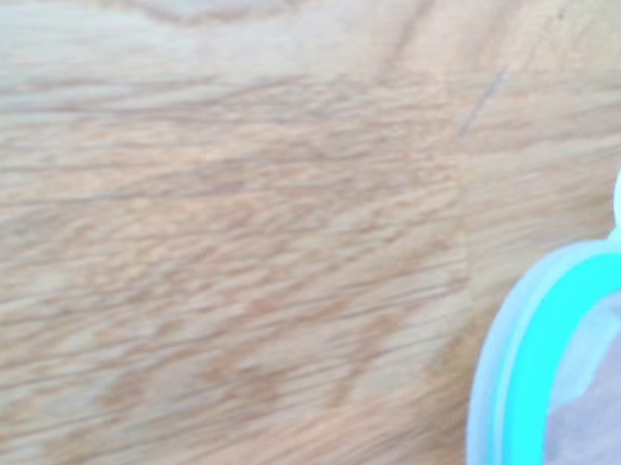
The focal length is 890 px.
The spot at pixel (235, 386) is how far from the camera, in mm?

125 millimeters

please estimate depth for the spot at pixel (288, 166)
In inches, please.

5.2 inches

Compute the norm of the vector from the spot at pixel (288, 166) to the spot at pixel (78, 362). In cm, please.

4.2 centimeters

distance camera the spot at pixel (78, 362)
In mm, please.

112 millimeters

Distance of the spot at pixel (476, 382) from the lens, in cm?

15.3 centimeters

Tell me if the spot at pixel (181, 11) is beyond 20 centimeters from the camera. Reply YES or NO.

NO

